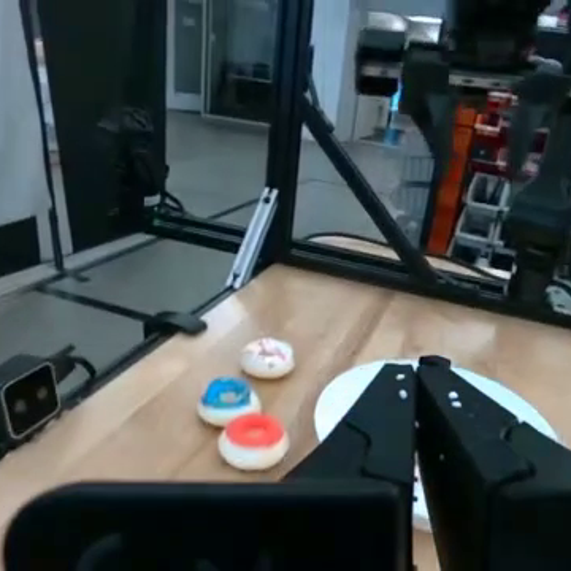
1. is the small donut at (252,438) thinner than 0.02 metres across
Nope
